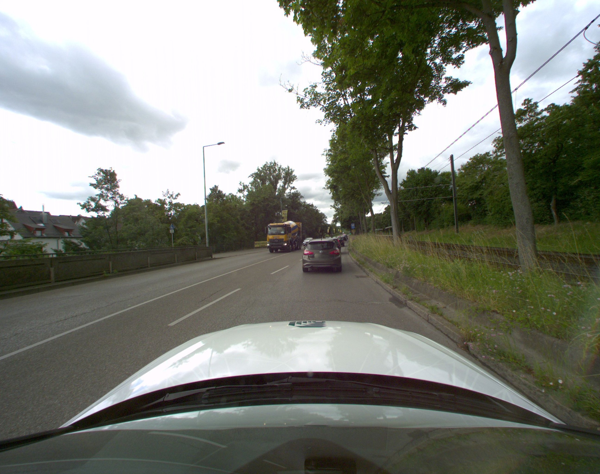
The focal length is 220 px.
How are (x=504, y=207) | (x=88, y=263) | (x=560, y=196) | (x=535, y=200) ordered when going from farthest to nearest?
(x=504, y=207) → (x=535, y=200) → (x=560, y=196) → (x=88, y=263)

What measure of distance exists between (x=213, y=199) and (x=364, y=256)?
28343 millimetres

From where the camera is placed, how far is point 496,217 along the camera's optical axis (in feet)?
78.3

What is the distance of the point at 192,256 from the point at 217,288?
10293 millimetres

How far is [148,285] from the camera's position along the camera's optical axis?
788 cm

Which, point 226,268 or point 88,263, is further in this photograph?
point 226,268

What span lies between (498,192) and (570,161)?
25.6 ft

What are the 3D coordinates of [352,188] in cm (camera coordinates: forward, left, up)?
(2504, -541, 518)

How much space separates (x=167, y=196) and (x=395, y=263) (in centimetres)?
3082

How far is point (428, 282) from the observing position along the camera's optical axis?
16.5ft

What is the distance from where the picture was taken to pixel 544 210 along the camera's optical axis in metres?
18.0

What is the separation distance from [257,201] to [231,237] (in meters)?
9.58

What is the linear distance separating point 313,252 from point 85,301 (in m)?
7.25

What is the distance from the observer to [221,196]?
37231 mm

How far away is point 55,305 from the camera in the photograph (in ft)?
18.3

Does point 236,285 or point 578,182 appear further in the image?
point 578,182

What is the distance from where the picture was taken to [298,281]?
799cm

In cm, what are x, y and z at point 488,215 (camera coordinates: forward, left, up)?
(2680, -2197, 242)

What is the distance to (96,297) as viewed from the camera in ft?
20.8

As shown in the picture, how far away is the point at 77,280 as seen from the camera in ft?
27.3

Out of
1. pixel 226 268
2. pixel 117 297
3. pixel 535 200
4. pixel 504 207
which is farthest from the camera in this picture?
pixel 504 207

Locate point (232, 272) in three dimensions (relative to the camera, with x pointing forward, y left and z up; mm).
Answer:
(10543, 3360, -1700)
